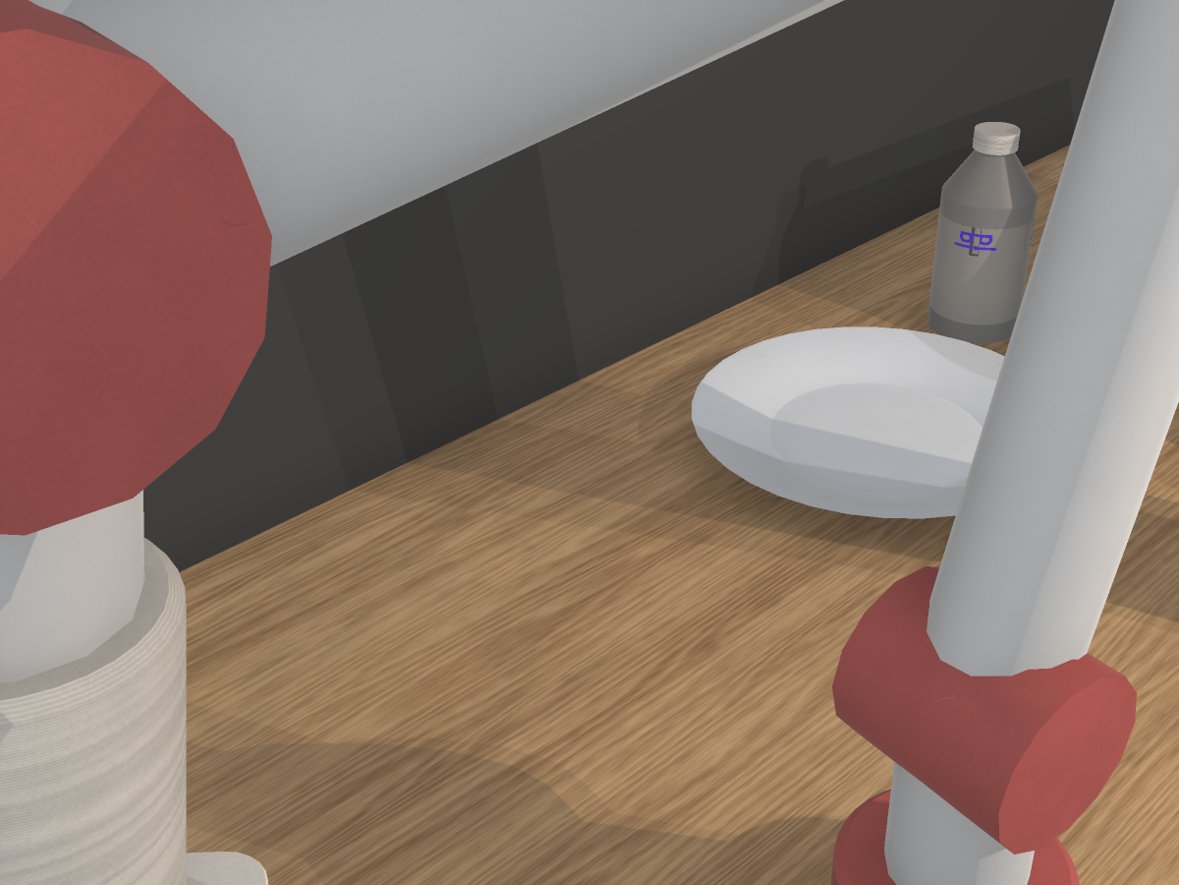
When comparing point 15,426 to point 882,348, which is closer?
point 15,426

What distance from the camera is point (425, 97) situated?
228 mm

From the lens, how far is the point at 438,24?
22.6 cm

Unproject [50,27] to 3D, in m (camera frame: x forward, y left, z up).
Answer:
(0.186, 0.072, 0.055)

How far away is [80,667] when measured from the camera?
0.768 ft

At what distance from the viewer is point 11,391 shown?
0.194 m

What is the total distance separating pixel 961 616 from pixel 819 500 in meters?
0.327

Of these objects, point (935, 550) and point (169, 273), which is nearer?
point (169, 273)

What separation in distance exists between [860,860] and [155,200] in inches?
17.36

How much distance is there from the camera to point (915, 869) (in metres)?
0.526

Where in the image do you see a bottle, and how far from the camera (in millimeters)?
[982, 240], 953 millimeters

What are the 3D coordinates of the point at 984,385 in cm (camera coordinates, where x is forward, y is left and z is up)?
(91.8, -25.9, 3.7)

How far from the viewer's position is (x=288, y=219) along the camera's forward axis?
0.738 ft

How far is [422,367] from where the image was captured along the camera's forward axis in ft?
2.817

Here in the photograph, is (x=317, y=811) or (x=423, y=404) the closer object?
(x=317, y=811)

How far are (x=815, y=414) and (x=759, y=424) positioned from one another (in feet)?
0.133

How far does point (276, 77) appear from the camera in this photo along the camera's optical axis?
0.213 meters

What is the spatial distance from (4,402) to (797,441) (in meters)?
0.719
